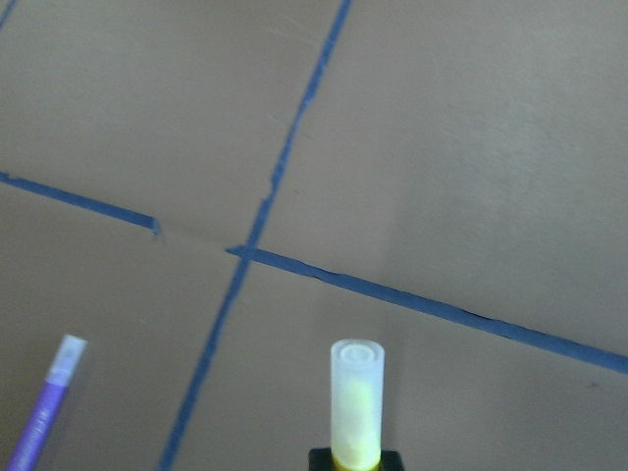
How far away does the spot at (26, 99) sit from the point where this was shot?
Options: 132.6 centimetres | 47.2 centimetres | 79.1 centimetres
47.2 centimetres

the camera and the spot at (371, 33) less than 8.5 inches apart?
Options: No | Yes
No

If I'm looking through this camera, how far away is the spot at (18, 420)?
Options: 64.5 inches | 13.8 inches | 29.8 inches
13.8 inches

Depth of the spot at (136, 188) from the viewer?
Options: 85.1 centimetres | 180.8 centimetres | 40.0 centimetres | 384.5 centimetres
40.0 centimetres

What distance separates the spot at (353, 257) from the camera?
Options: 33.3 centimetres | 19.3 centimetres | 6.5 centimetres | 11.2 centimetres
33.3 centimetres

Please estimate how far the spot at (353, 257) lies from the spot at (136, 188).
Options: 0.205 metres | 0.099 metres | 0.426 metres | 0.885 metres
0.205 metres

